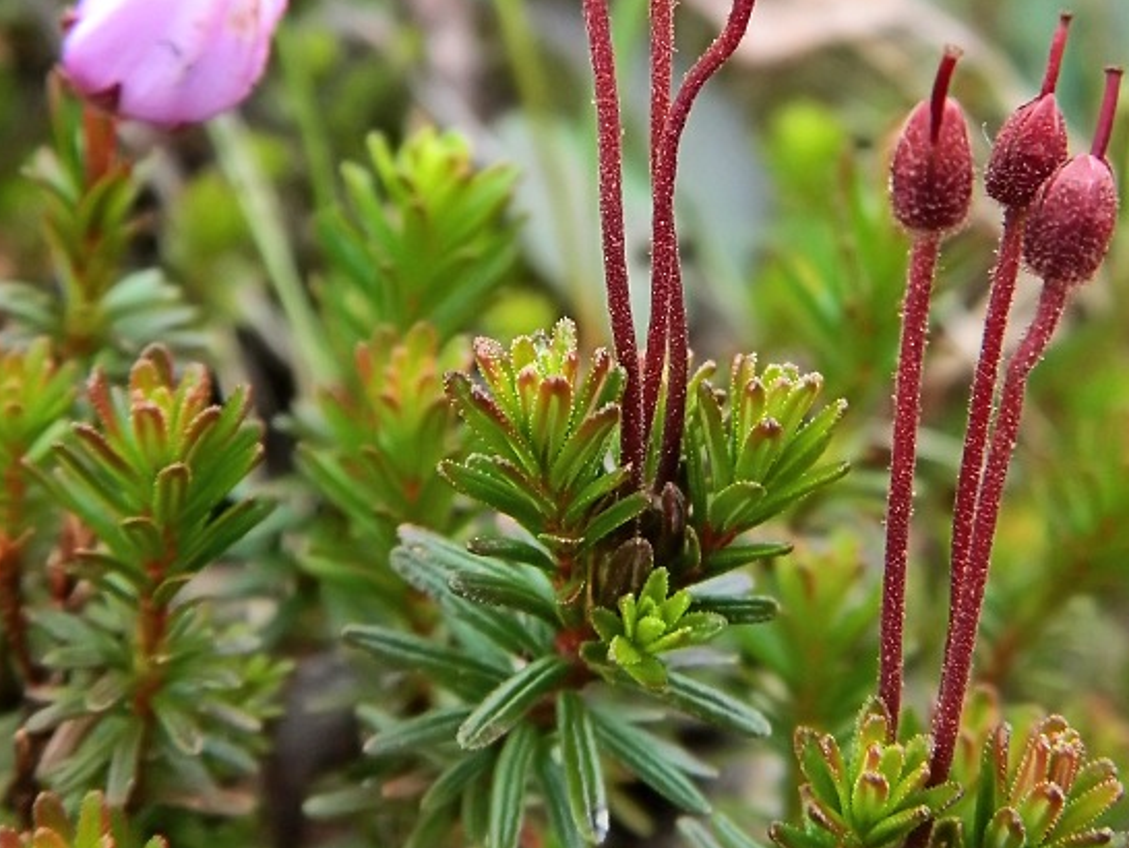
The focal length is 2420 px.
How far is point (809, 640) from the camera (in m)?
0.097
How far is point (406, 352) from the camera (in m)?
0.093
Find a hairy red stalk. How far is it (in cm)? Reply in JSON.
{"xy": [1016, 197], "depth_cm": 7.9}
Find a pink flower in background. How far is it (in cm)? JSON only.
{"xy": [185, 11], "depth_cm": 9.2}
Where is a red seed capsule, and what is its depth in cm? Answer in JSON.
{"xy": [1076, 207], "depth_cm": 7.8}
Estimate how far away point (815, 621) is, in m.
0.097
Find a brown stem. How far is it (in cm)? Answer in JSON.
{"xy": [668, 178], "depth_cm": 8.0}
